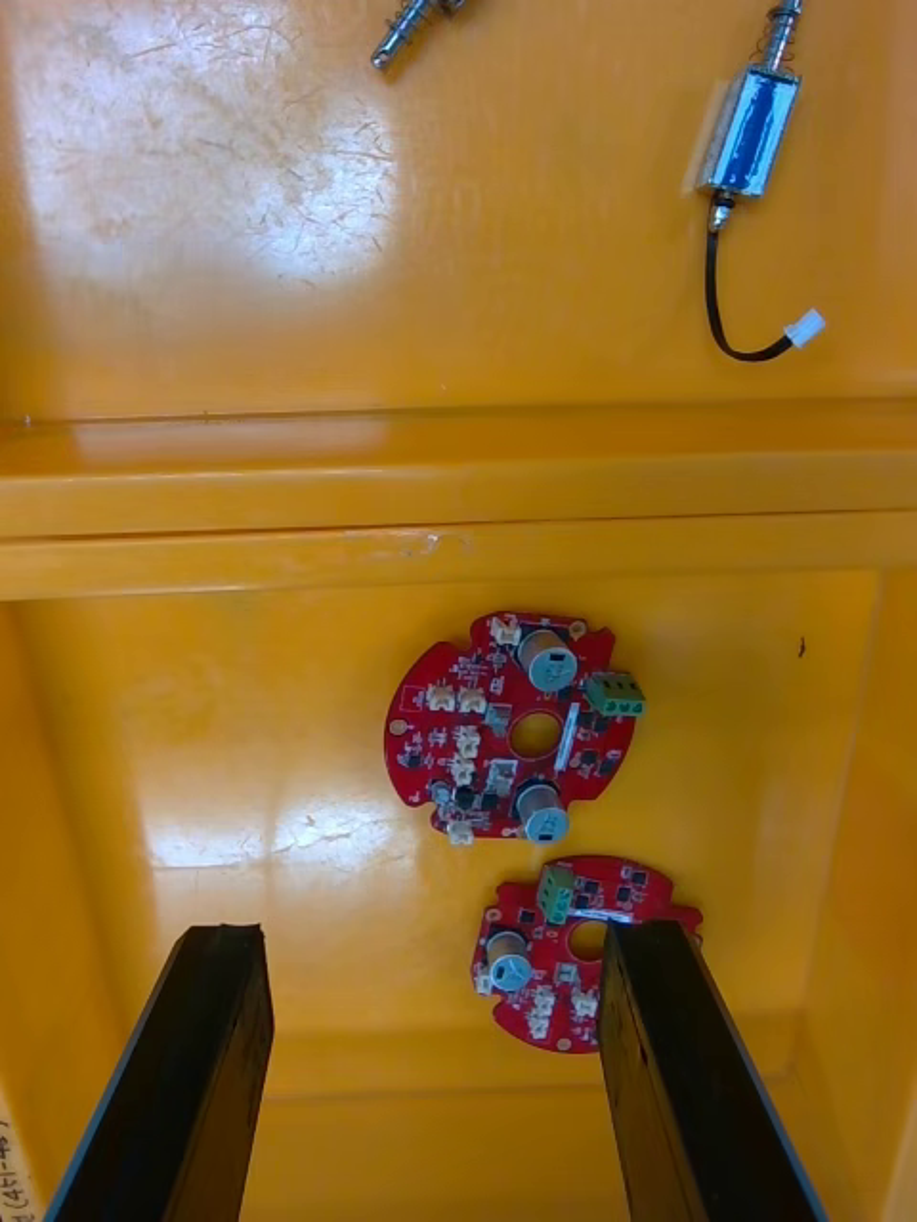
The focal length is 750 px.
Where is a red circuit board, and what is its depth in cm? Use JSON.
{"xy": [562, 999], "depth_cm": 30.6}
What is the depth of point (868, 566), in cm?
18.7
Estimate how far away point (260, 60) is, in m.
0.204
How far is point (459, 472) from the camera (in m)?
0.180
